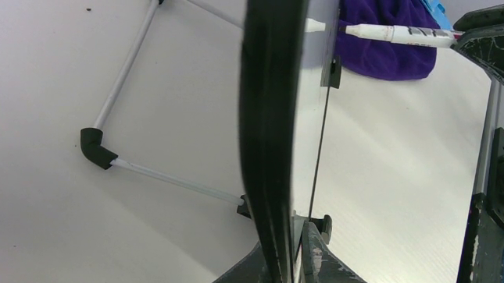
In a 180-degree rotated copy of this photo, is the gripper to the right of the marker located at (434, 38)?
Yes
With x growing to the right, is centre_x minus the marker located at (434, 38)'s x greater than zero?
No
